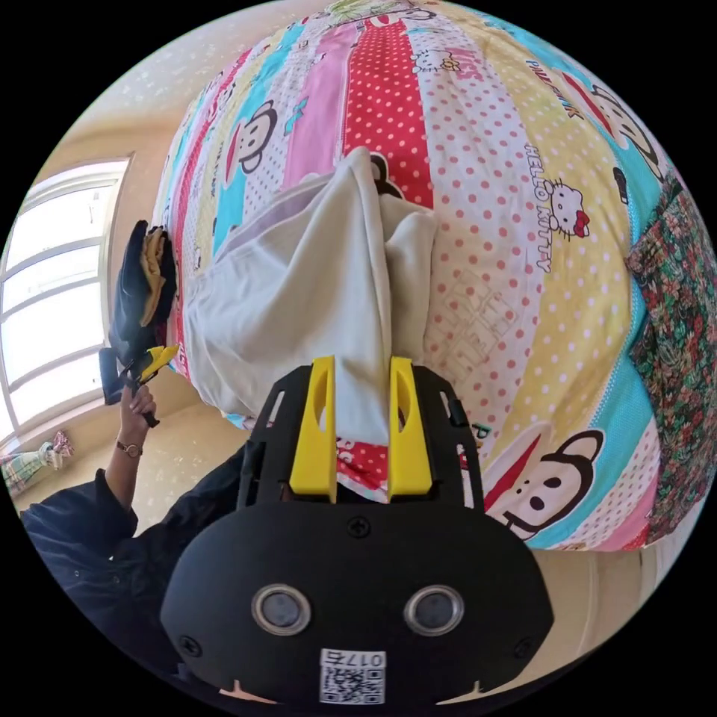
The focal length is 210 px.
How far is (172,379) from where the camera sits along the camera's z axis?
1.371 m

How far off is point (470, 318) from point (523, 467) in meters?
0.183

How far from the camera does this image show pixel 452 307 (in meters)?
0.189

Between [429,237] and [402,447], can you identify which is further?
[429,237]

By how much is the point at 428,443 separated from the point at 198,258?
614mm

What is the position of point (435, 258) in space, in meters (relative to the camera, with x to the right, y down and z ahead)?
(0.079, -0.105, 0.181)

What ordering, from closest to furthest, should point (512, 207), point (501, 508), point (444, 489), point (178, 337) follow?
point (444, 489) < point (512, 207) < point (501, 508) < point (178, 337)

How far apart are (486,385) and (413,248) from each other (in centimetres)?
15.0

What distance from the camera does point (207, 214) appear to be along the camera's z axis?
1.150 ft

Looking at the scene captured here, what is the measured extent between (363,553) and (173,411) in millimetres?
2190

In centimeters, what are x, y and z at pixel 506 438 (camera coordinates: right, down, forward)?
(16.3, 7.8, 18.4)

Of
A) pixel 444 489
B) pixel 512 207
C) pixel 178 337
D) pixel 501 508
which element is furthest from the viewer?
pixel 178 337

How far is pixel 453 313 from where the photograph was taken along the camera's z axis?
0.189 metres

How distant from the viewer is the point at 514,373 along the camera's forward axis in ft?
0.563

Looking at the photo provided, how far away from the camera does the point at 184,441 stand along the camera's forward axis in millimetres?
1185

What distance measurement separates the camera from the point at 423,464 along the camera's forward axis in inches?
2.54

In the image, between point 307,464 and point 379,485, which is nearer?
point 307,464

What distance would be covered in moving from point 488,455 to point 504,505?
0.094 meters

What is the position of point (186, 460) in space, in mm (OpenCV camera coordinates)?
(-1124, 626, 1029)

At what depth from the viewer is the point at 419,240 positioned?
142mm

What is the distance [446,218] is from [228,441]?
5.459 feet

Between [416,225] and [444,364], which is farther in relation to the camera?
[444,364]

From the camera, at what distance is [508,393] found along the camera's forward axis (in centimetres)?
17.9
